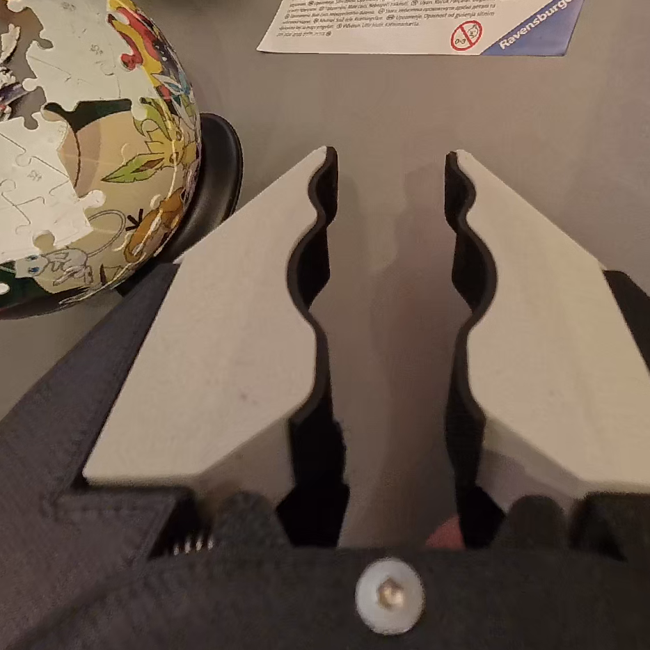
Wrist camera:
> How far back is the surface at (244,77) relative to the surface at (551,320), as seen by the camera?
16.7 cm.
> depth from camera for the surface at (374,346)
17.5 cm.
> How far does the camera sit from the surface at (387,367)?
17.0 cm.
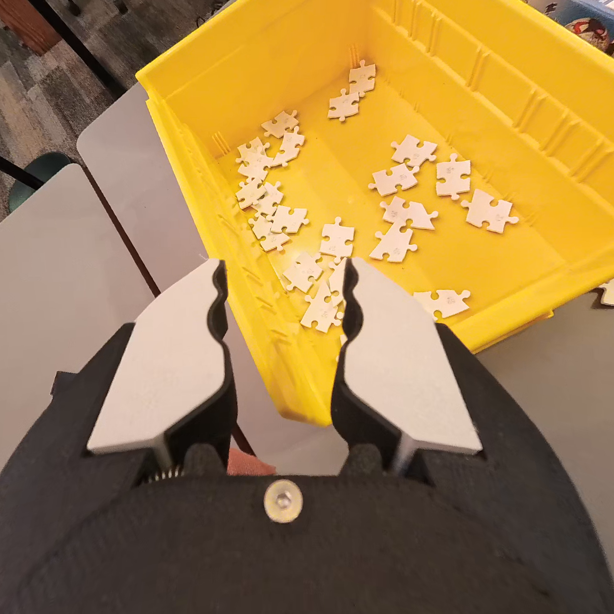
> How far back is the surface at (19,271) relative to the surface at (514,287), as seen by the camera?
13.0 cm.
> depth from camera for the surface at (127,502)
4.9 cm.
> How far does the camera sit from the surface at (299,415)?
15.6 cm.
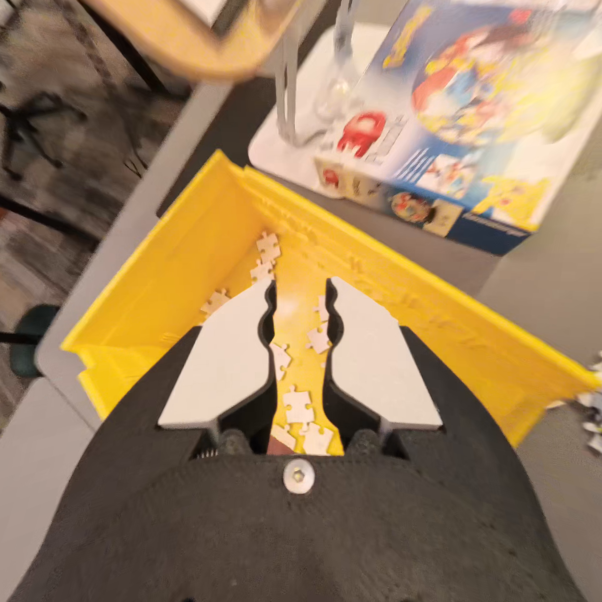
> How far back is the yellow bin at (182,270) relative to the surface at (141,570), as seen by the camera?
21.6 cm.
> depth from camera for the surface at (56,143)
178.2 cm.
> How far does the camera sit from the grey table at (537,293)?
21.2 cm.
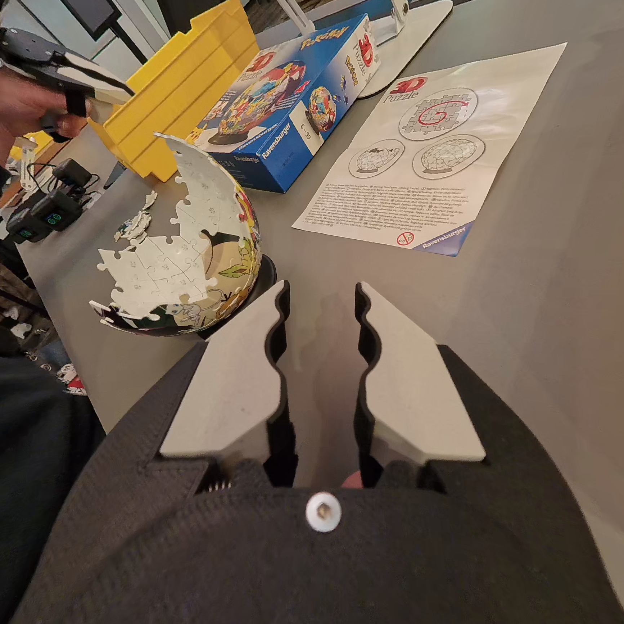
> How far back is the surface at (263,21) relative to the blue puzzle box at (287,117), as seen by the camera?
351.5 cm.
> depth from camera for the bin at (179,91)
44.4 cm.
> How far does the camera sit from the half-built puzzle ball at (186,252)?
27.1 cm.
